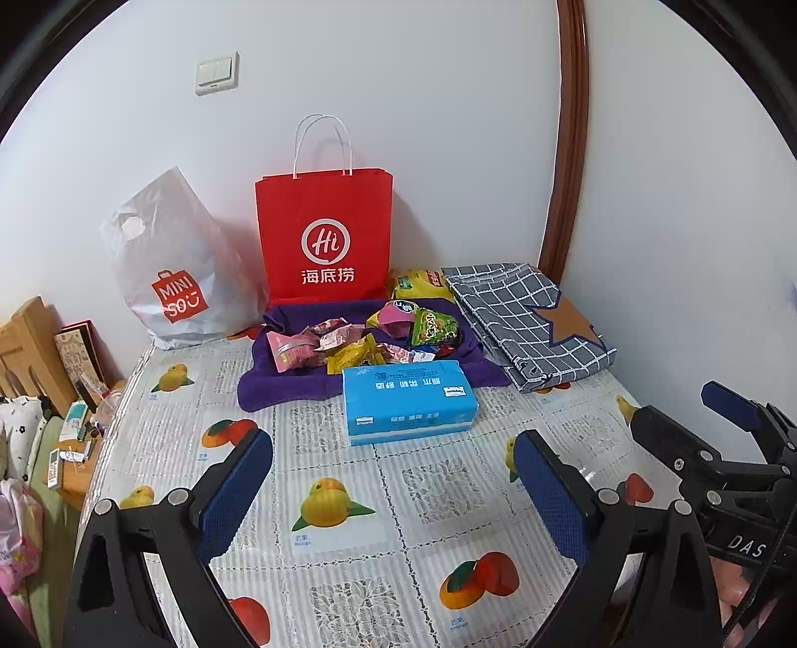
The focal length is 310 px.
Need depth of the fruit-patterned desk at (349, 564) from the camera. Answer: 23.9 centimeters
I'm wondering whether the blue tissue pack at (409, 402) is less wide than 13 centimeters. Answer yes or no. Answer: yes
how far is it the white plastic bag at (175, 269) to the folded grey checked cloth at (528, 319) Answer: 65.8 centimeters
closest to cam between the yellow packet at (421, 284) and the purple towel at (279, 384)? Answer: the purple towel
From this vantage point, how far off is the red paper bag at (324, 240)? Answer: 49.8 centimeters
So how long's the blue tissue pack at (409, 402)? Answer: 15.5 centimeters
